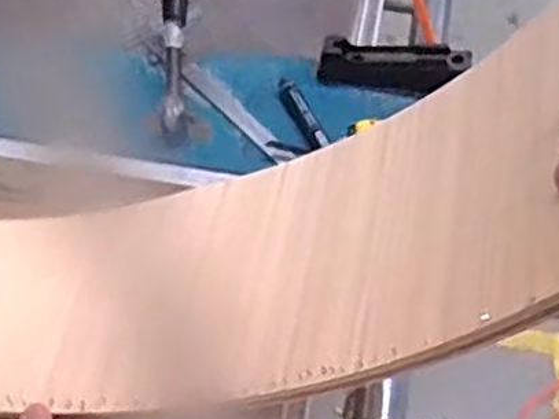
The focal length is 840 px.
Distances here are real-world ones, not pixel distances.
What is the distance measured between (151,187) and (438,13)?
1.594ft

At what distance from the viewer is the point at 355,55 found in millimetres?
762

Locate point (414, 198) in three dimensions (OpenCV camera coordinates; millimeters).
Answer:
(77, -6, 477)

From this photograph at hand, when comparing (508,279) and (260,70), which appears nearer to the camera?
(508,279)

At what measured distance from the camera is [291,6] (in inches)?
36.03

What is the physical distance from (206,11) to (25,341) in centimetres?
46.0

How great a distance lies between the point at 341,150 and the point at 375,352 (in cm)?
18.4

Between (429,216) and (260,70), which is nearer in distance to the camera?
(429,216)

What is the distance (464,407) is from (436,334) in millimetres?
1186

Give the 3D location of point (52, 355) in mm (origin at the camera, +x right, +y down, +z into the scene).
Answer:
(-165, 106, 611)

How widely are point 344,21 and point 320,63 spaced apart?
0.152 metres

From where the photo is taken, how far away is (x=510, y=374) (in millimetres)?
1591

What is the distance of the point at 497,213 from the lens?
1.332 ft

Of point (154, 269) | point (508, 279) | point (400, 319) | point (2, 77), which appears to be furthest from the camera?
point (2, 77)

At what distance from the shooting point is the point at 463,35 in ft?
7.594

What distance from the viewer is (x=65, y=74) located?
2.536 ft

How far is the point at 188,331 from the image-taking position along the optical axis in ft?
1.855

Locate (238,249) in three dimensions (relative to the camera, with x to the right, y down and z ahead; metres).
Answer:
(-0.029, 0.028, 0.593)

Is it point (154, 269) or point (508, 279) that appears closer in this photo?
point (508, 279)

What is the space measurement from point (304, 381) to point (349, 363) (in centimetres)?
3.2

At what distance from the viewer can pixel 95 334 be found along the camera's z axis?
0.608 meters

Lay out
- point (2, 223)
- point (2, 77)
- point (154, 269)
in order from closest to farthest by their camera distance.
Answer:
point (154, 269), point (2, 223), point (2, 77)

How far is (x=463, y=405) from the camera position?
1520 millimetres
